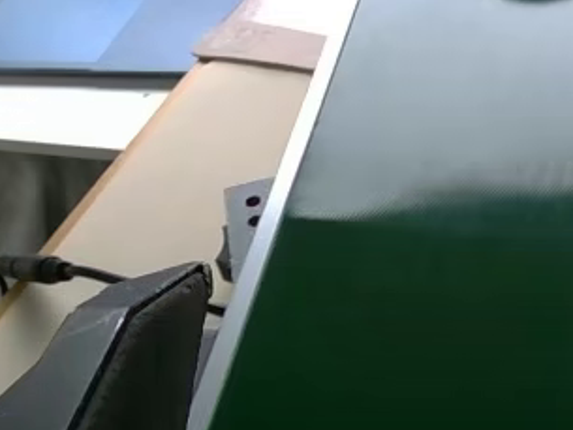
pixel (275, 40) distance from pixel (83, 385) (cm) = 30.6
closer: pixel (532, 248) or pixel (83, 385) = pixel (83, 385)
proximity winner pixel (267, 19) vs pixel (64, 359) = pixel (64, 359)
shallower of pixel (117, 23) and pixel (275, 40) = pixel (275, 40)
est. distance pixel (117, 23) to pixel (532, 248) (cm) = 43.9
